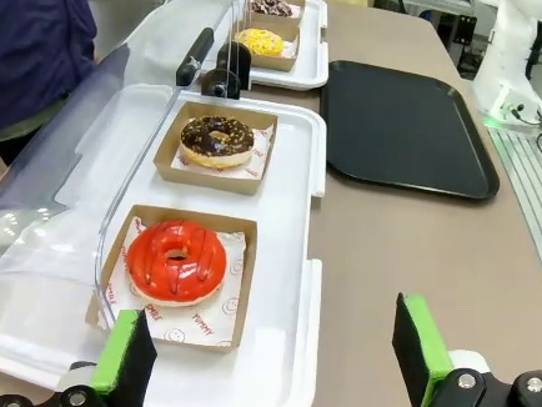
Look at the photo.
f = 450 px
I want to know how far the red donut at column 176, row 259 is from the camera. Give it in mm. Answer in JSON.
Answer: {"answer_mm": 435}
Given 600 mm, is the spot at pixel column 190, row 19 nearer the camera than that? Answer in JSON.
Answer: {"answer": true}
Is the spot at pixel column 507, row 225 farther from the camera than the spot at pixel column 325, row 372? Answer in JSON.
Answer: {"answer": true}
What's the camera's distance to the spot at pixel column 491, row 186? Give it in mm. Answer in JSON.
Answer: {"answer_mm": 593}
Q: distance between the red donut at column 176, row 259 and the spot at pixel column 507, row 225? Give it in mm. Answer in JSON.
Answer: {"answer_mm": 419}
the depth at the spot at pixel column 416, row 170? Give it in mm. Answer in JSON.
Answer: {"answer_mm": 605}
